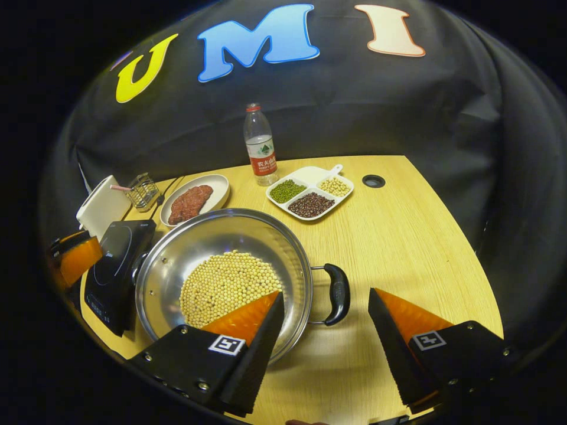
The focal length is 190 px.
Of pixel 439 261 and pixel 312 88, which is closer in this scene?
pixel 439 261

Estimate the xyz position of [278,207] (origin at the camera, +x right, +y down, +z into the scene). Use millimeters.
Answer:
(-11, -12, 393)

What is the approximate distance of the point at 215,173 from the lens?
59.3 cm

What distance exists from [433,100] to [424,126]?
98mm

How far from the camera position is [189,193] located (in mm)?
452

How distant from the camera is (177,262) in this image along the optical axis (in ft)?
0.93

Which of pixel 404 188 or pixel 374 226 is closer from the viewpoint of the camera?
pixel 374 226

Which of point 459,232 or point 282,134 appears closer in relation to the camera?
point 459,232

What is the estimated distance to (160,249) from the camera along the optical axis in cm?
27.0

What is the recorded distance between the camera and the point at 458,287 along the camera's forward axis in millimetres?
163

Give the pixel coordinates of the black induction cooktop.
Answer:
(113, 263)

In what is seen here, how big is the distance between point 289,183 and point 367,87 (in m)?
0.35

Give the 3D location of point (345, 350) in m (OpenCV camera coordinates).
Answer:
(0.062, 0.185, 0.158)

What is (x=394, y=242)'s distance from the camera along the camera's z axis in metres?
0.26

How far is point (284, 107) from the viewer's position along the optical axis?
435mm

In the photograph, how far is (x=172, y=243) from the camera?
0.28 m

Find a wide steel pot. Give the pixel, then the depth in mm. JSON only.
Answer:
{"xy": [208, 236], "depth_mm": 303}

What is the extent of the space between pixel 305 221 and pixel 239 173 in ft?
1.03

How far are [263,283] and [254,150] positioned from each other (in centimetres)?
30.5
